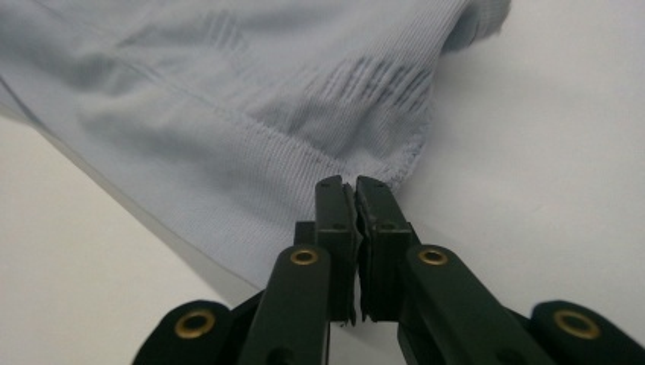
How far is the point at x=186, y=184 from me, looking through this camera? Answer: 6.2 inches.
What depth does the camera see the hem fabric at pixel x=335, y=163 at? Answer: 5.3 inches.
How far are the hem fabric at pixel x=335, y=163 and the point at x=242, y=318 from each other? Answer: 3.3 inches.
need distance the point at x=186, y=184 to the point at x=303, y=101 Answer: 2.7 inches.
How much greater is the camera distance to the point at x=546, y=291 than to the point at x=242, y=318? Answer: 2.2 inches.
